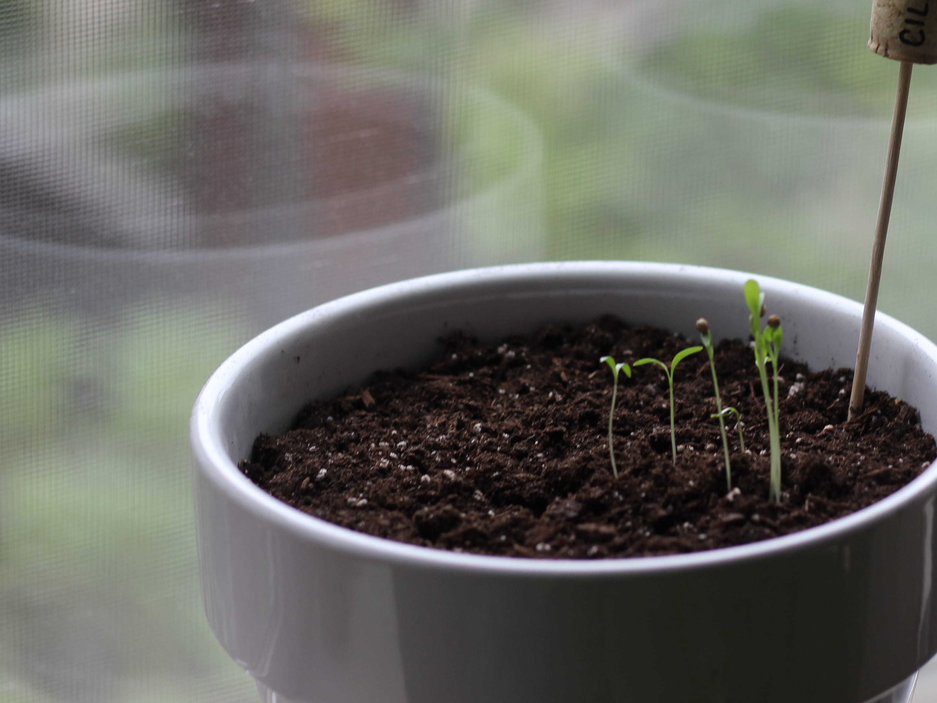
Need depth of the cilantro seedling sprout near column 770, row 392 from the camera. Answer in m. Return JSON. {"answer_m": 0.523}
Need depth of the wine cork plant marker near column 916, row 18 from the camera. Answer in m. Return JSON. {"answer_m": 0.483}
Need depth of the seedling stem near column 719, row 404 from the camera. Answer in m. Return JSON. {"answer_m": 0.506}
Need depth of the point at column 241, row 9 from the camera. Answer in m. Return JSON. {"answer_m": 0.559}
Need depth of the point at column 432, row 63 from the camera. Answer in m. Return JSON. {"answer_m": 0.590}
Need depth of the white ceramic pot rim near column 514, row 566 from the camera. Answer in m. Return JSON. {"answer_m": 0.415}
